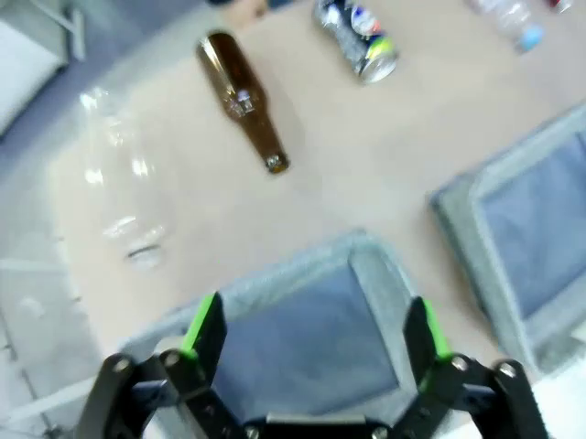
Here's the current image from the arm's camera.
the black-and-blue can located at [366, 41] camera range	31.8 cm.
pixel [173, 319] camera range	29.3 cm.
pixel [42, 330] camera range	142.2 cm.
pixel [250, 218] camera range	37.9 cm.
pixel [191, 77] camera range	40.7 cm.
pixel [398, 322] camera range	31.5 cm.
